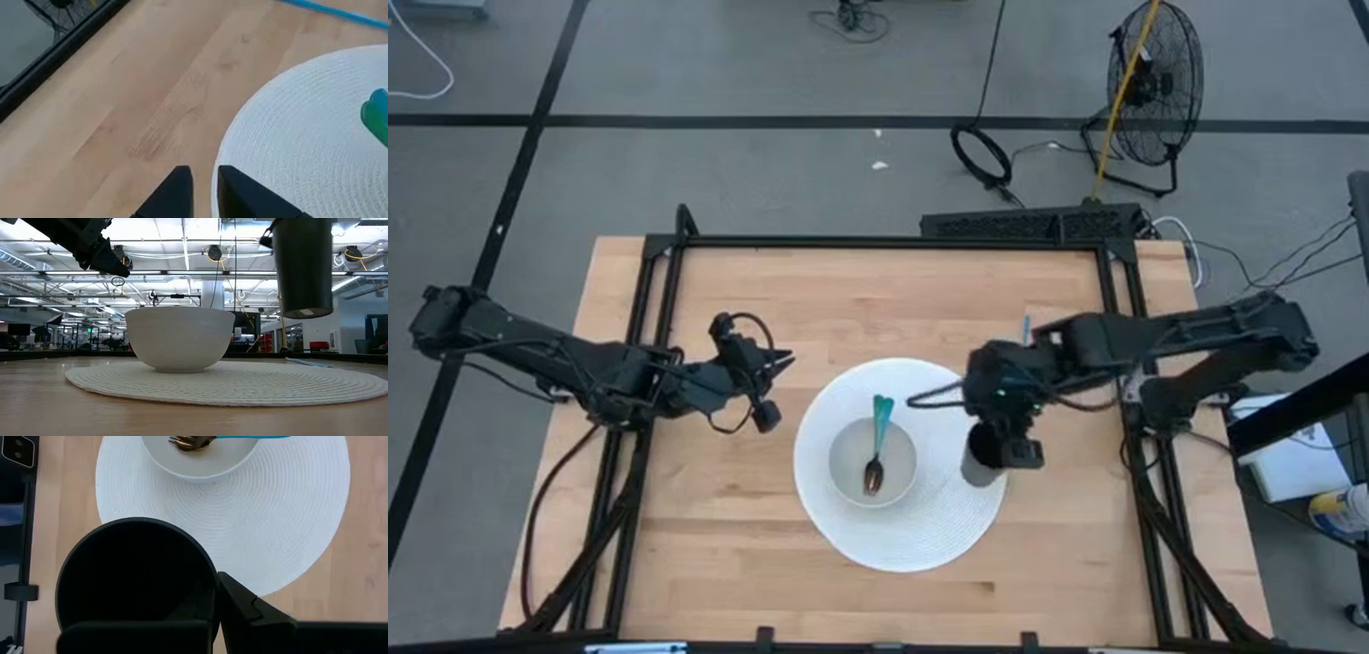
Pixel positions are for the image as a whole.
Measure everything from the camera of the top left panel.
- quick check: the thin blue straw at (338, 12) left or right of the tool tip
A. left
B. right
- B. right
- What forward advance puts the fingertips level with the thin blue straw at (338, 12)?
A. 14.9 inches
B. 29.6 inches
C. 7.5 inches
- A. 14.9 inches
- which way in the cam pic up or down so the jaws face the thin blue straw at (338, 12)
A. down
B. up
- B. up
